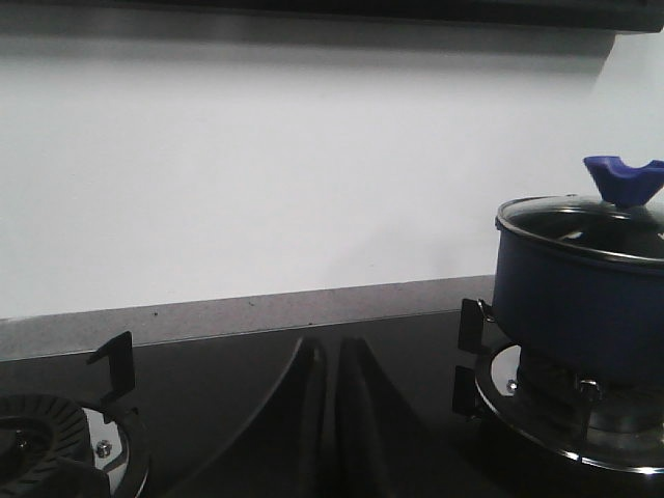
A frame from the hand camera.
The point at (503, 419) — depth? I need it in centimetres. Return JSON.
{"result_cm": 38.4}
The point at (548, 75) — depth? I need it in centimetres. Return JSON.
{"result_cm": 62.4}
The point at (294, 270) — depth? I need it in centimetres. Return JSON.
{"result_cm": 60.5}
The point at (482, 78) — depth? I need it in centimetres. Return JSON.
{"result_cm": 60.1}
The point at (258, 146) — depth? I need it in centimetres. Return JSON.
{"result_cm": 54.7}
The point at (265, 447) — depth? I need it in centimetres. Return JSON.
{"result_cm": 7.0}
